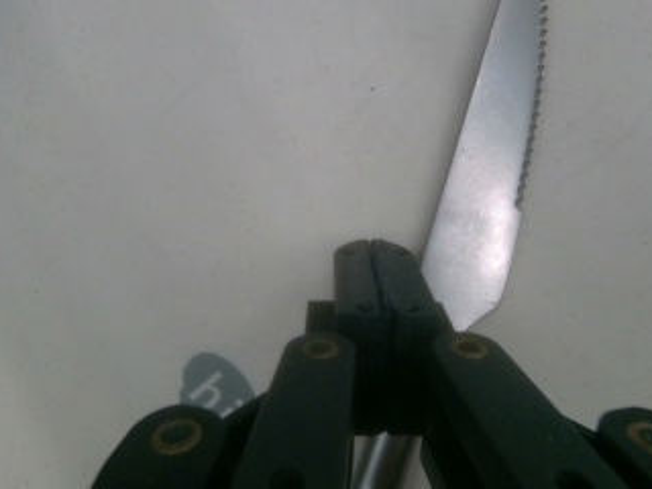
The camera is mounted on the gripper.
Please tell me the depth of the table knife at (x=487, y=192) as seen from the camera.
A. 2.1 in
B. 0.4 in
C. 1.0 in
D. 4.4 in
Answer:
D.
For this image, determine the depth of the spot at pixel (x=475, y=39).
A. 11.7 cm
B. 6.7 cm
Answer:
A.
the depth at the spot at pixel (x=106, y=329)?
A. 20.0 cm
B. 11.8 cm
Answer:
B.
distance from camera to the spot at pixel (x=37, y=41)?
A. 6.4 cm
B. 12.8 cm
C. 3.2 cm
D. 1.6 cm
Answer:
B.
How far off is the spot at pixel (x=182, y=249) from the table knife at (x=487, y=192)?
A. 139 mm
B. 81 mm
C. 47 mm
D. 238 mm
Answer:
B.
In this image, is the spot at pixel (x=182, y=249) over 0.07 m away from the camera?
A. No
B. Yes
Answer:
B.
